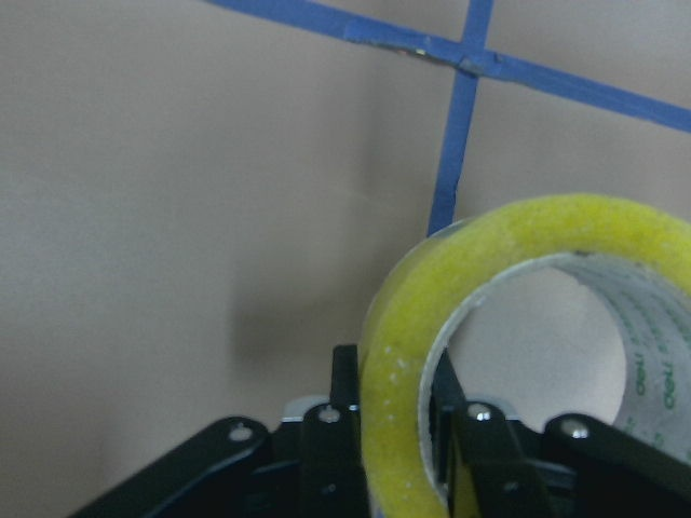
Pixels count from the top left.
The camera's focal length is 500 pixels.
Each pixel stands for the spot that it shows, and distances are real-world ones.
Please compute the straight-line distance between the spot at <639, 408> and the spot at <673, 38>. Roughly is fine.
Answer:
About 16cm
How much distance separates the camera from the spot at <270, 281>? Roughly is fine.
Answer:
About 20cm
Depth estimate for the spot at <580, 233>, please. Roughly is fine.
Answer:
About 13cm
